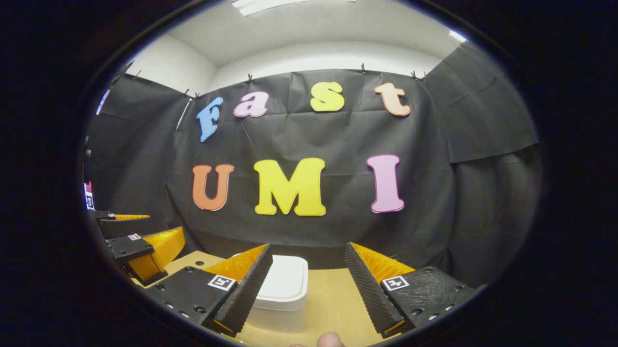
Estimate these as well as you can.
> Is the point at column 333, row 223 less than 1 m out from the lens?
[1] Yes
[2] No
[1]
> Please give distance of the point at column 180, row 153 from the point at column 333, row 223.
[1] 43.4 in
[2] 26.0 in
[1]
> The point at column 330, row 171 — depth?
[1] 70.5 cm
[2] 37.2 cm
[1]
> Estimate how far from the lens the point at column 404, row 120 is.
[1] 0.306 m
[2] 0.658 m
[2]
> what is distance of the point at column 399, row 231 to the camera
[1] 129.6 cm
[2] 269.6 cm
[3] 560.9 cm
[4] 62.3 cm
[4]
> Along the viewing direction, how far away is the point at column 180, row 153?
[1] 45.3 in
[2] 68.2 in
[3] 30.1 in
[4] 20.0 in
[3]
